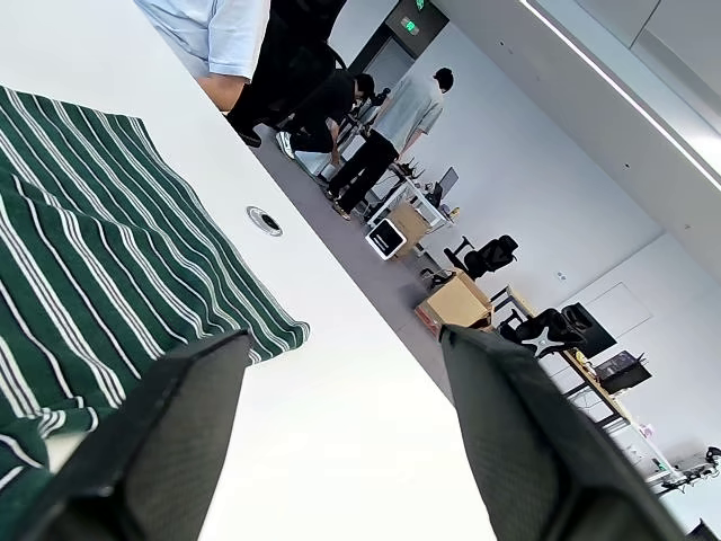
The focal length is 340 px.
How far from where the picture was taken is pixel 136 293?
237 millimetres

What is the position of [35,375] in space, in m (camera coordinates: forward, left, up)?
(0.162, 0.153, -0.038)

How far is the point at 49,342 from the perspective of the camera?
6.95 inches

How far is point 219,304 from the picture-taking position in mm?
292

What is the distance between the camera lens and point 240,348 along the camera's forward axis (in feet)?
0.317

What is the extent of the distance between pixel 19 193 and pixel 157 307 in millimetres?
111

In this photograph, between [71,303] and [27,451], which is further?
[71,303]

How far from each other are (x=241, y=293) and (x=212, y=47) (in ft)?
3.104

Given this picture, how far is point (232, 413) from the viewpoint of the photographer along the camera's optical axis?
0.293 ft

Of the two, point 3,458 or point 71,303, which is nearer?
point 3,458

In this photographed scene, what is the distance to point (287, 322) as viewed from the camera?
1.133 ft

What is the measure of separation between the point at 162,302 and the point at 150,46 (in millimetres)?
570

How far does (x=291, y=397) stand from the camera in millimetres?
285

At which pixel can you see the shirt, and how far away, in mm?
(90, 271), 223 mm

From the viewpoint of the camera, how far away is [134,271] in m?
0.249

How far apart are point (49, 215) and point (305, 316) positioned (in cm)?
22.7

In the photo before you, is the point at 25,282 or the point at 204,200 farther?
the point at 204,200

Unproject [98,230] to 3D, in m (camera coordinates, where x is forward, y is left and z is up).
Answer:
(0.248, 0.187, 0.047)
